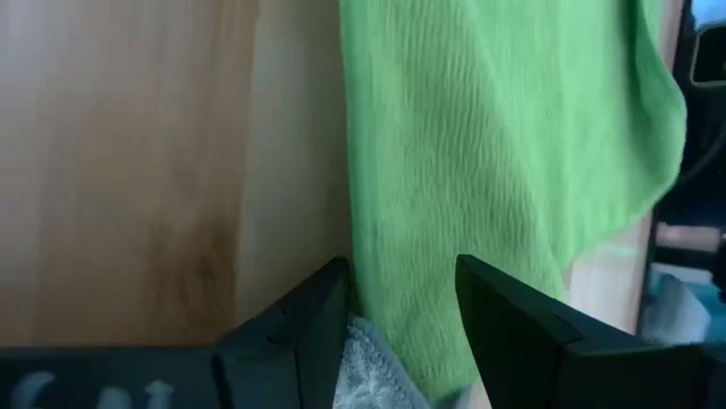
> Sideways adjustment for the lime green towel seen at <517, 108>?
2.0in right
> What's the distance from my viewpoint to the lime green towel seen at <517, 108>?
5.9in
> To center the gripper's aim on the lime green towel seen at <517, 108>, which vertical direction in the camera picture?
up
